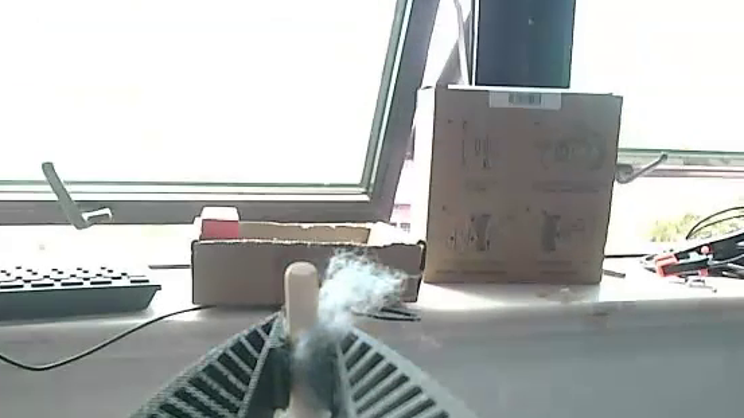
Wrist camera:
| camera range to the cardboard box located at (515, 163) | 550mm |
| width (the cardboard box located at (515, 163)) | 176mm |
